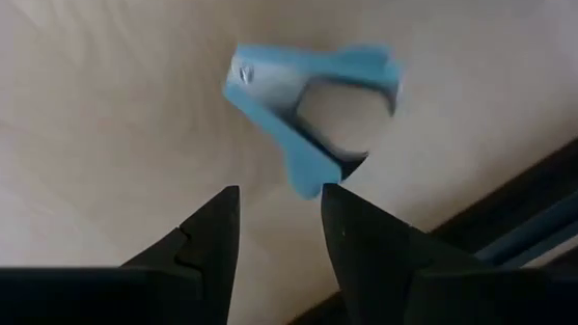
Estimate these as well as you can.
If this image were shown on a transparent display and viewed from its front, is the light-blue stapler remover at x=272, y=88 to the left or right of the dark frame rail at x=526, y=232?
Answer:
Left
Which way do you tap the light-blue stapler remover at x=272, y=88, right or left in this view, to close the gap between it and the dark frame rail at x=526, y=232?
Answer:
Right
